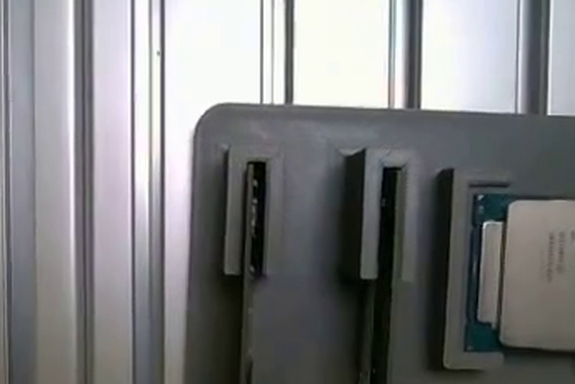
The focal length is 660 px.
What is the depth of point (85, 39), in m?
0.205
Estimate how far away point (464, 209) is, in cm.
18.5
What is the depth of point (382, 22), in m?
0.202
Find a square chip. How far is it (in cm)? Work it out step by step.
Location: (562, 266)
Edge pixels: (559, 351), (564, 199)
Span in the image = sqrt((564 - 559)**2 + (351 - 199)**2) = 152 px
Real span ~ 4.3 cm
Distance from the camera = focal length * real span / span in the image = 660 * 4.3 / 152 = 18.7 cm
